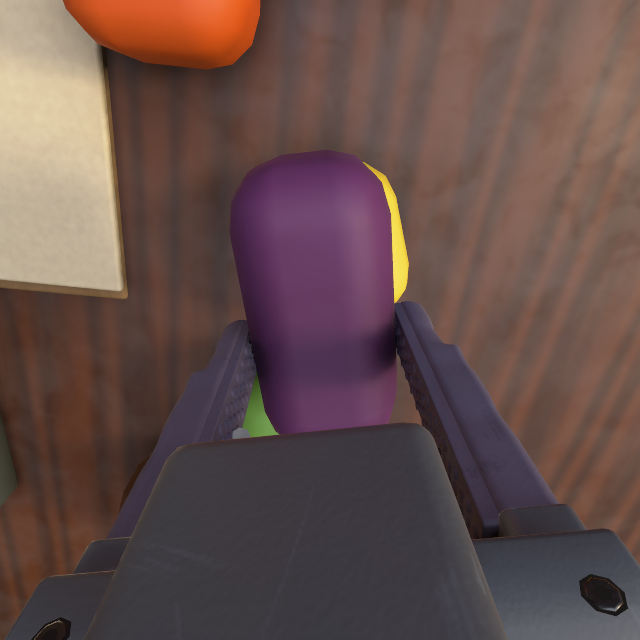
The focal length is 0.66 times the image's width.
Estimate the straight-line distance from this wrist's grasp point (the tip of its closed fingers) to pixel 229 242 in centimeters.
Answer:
16.2

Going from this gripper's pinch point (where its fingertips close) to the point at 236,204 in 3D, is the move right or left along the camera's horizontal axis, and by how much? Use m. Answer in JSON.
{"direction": "left", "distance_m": 0.027}

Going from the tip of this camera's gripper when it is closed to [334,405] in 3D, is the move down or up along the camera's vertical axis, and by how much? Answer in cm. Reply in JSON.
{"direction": "down", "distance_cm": 2.6}

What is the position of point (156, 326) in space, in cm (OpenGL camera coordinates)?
(-12.6, -0.5, -33.1)

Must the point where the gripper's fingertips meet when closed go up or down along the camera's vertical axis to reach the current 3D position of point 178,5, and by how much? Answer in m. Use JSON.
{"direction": "up", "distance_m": 0.139}

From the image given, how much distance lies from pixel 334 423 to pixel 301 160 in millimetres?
90

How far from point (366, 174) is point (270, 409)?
0.293ft

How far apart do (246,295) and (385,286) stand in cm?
4.6

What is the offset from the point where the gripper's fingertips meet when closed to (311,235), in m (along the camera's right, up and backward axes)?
(-0.004, 0.029, 0.044)

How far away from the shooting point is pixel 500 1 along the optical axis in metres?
0.246

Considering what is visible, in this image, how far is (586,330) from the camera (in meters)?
0.329

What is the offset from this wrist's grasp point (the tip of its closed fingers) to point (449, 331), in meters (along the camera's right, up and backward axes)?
(0.098, -0.005, -0.162)

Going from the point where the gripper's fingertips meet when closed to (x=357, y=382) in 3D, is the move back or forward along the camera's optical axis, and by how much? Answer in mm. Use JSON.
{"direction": "back", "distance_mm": 21}

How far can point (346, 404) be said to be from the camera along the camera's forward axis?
0.492ft

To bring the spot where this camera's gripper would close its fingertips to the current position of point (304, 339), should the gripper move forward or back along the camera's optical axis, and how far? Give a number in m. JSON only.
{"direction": "back", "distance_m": 0.029}

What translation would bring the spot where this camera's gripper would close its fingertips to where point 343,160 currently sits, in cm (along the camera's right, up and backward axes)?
(0.6, 5.3, 3.6)

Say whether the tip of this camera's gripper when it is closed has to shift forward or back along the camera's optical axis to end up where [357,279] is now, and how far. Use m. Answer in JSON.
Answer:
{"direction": "back", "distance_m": 0.036}

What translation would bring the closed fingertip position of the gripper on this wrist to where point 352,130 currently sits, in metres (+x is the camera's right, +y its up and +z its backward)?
(0.019, 0.125, -0.105)

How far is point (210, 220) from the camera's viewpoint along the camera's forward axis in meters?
0.298

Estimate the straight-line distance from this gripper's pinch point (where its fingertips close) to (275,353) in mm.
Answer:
31
